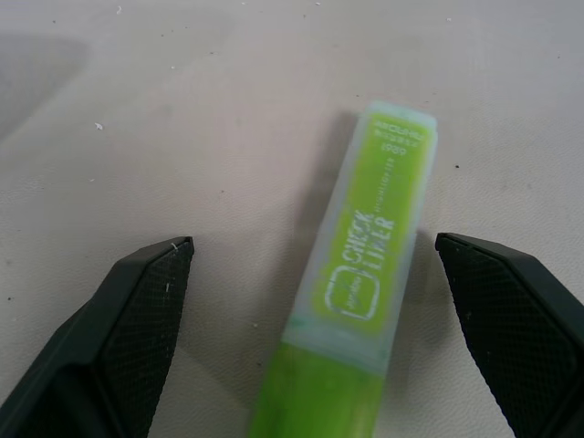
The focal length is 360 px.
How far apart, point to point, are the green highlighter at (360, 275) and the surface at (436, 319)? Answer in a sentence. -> The segment joining the green highlighter at (360, 275) and the surface at (436, 319) has a length of 3.0 cm.
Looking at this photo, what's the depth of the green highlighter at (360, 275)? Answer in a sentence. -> The z-distance from the camera to the green highlighter at (360, 275) is 8.6 cm.
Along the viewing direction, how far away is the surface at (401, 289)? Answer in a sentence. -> The depth of the surface at (401, 289) is 8.8 cm.
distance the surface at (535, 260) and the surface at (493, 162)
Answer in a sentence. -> The estimated distance from the surface at (493, 162) to the surface at (535, 260) is 6.7 cm.
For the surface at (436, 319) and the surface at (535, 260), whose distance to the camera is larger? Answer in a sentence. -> Depth comparison of the surface at (436, 319) and the surface at (535, 260): the farther is the surface at (436, 319).
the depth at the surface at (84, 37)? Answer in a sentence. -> The surface at (84, 37) lies at roughly 14.6 cm from the camera.
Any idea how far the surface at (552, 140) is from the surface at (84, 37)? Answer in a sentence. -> The actual distance between the surface at (552, 140) and the surface at (84, 37) is close to 19.1 cm.
